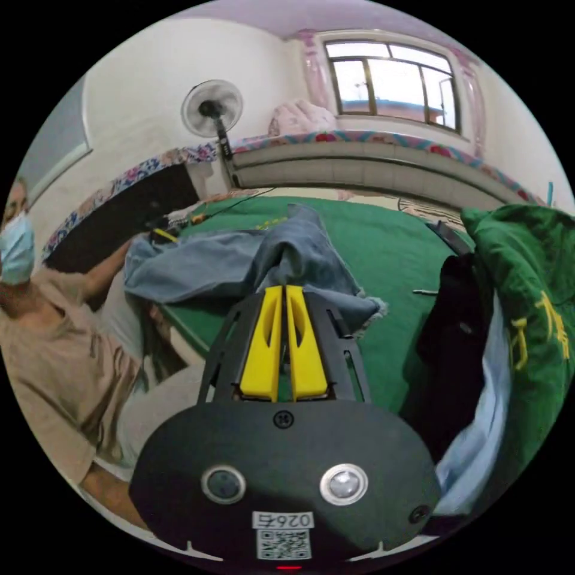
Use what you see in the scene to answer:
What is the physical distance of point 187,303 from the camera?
522 mm

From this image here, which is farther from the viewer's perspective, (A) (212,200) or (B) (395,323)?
(A) (212,200)

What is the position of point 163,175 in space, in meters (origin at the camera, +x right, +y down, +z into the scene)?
(-1.331, -1.228, 1.227)

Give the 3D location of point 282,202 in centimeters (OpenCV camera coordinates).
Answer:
(-4.6, -57.9, 100.4)

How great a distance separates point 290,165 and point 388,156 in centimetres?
104.4

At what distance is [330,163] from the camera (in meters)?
1.403

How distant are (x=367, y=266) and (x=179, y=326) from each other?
2.175 ft

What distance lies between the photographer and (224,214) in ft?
3.758

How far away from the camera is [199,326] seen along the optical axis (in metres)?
0.458

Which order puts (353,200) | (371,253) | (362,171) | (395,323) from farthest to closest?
(362,171) → (353,200) → (371,253) → (395,323)

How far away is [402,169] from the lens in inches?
43.81

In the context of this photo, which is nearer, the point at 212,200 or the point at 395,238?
the point at 395,238

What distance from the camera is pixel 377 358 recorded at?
1.140 ft

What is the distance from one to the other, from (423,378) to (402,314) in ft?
0.605

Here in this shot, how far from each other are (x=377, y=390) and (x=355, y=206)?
2.918ft

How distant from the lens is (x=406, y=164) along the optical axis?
3.444 ft

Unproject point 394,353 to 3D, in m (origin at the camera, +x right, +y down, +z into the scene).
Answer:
(0.253, 0.148, 0.344)

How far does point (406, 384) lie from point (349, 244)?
0.521m

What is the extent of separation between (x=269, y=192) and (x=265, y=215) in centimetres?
46.5

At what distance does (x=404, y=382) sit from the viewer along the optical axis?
11.63 inches

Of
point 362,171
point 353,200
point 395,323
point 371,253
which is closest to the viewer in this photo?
point 395,323

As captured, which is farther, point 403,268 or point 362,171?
point 362,171

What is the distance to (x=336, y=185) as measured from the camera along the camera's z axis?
5.044 ft
